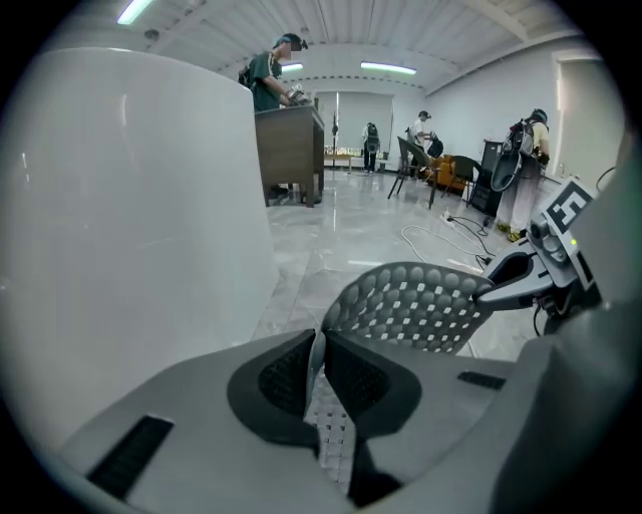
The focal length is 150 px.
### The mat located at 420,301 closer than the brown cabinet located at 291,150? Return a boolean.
True

